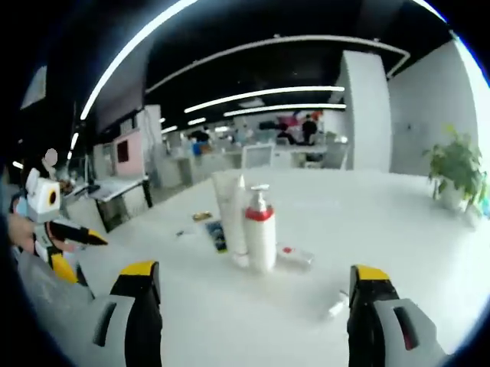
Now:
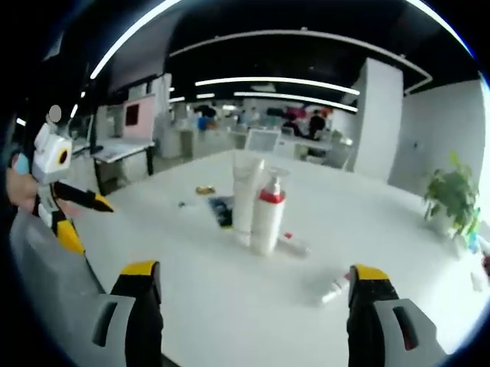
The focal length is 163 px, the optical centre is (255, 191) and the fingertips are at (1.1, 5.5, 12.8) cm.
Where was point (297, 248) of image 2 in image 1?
[299, 261]
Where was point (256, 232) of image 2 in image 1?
[251, 252]
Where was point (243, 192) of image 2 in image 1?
[230, 213]
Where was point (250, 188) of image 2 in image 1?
[235, 208]
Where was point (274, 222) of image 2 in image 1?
[266, 238]
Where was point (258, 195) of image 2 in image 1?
[244, 214]
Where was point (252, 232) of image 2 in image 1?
[247, 252]
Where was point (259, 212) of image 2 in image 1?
[249, 231]
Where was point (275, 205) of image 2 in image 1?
[263, 221]
